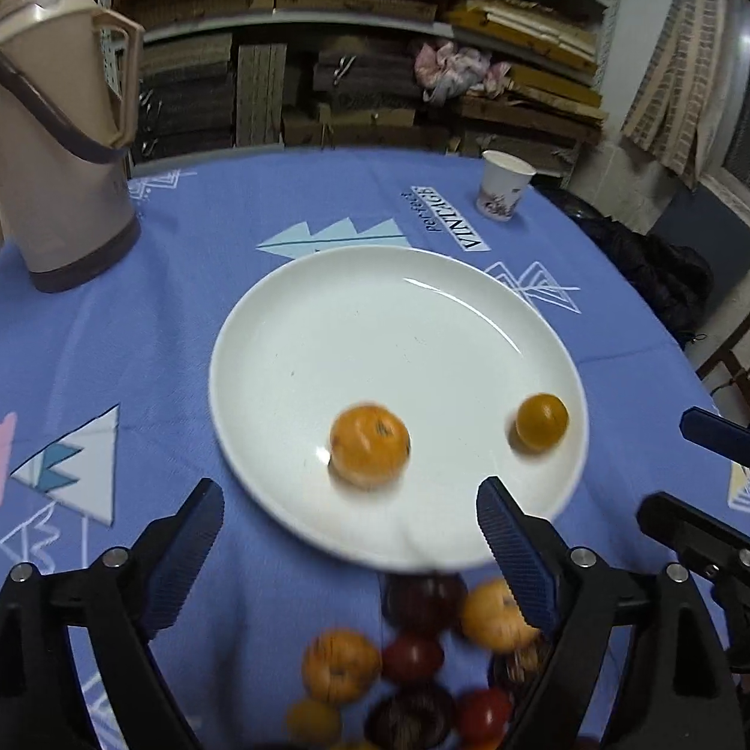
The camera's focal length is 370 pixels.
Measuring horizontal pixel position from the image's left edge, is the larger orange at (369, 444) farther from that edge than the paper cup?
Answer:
no
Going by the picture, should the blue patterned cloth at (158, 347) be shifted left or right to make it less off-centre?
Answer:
right
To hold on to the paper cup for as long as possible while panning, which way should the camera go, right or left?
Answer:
right
